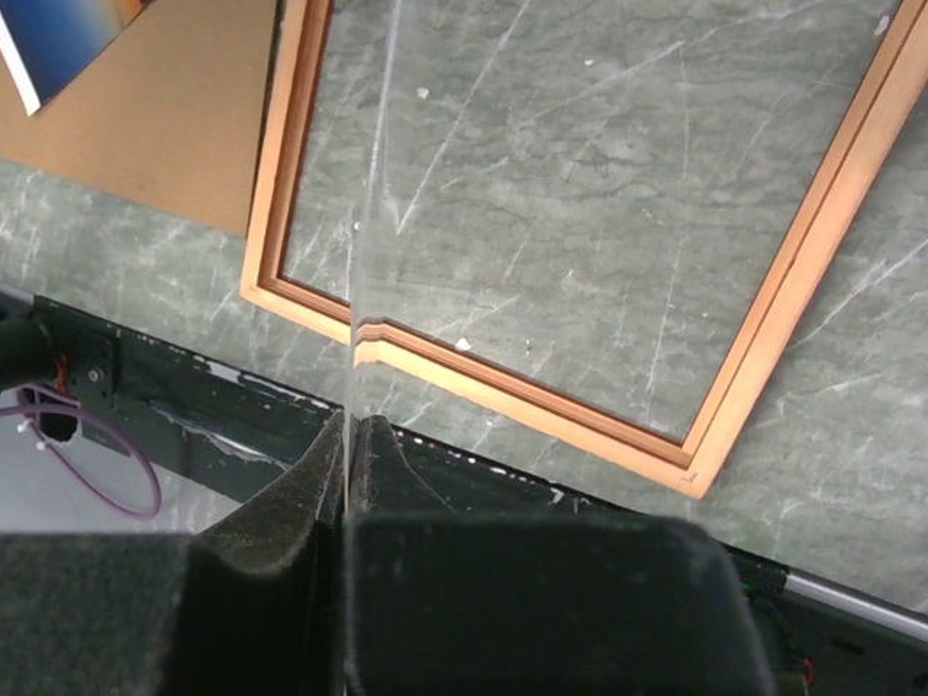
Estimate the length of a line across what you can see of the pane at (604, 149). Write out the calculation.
Real span ≈ 24.2 cm
Opposite edges: (392, 66), (789, 222)
Span in the image = sqrt((789 - 392)^2 + (222 - 66)^2) = 427 px
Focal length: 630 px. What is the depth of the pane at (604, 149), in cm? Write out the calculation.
Depth = focal length * real span / span in the image = 630 * 24.2 / 427 = 35.7 cm
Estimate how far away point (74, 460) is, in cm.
63.5
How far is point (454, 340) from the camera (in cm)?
41.9
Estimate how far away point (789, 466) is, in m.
0.347
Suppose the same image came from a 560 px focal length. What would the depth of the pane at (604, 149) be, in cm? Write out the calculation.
Depth = focal length * real span / span in the image = 560 * 24.2 / 427 = 31.7 cm
